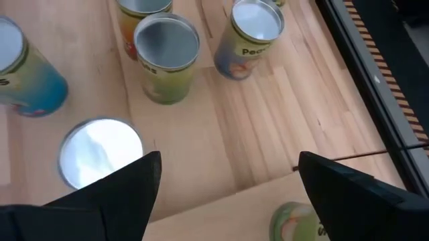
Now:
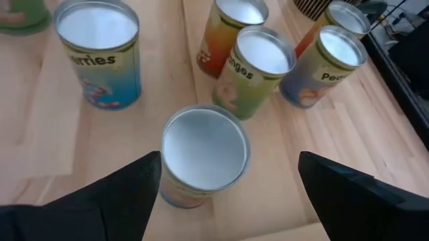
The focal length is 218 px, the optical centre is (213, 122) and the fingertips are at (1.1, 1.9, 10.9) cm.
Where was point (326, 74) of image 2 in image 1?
[245, 50]
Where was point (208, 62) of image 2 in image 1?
[131, 50]
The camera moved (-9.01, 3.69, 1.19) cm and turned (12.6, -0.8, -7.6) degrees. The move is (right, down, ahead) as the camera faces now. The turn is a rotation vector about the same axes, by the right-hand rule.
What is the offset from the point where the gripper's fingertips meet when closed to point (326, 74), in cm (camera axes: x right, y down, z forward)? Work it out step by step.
In image 1: (245, 50)
Lens distortion: small
With the camera's turn undone = (245, 50) rotated by (-12.6, 0.8, 7.6) degrees = (252, 105)
Disparity in x = 252 - 326 = -74 px
Pixels from centre = 252 - 213 = 39 px
Depth = (focal length · move right - pixels from centre · move ahead) / disparity = (218 · (-9.01) - 39 · 1.19) / (-74) = (-1964.18 - 46.41) / (-74) = -2010.59 / (-74) = 27.2 cm
Right of the camera ≈ 14.3 cm
Down from the camera ≈ -6.0 cm
Offset = (right, down, depth) - fingertips = (14.3, -6.0, 27.2) - (1.1, 1.9, 10.9) = (13.2, -7.9, 16.3) cm
Is that point where the fingertips would close? no
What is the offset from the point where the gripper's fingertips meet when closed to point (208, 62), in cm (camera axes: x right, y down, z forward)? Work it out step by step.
In image 1: (131, 50)
Lens distortion: small
With the camera's turn undone = (131, 50) rotated by (-12.6, 0.8, 7.6) degrees = (145, 91)
Disparity in x = 145 - 208 = -63 px
Pixels from centre = 145 - 213 = -68 px
Depth = (focal length · move right - pixels from centre · move ahead) / disparity = (218 · (-9.01) - (-68) · 1.19) / (-63) = (-1964.18 - (-80.92)) / (-63) = -1883.26 / (-63) = 29.9 cm
Right of the camera = (x - centre x) · depth / focal length = (208 - 213) · 29.9 / 218 = -0.7 cm
Down from the camera = (y - centre y) · depth / focal length = (62 - 122) · 29.9 / 218 = -8.2 cm
Offset = (right, down, depth) - fingertips = (-0.7, -8.2, 29.9) - (1.1, 1.9, 10.9) = (-1.8, -10.1, 19.0) cm
Is that point where the fingertips would close? no
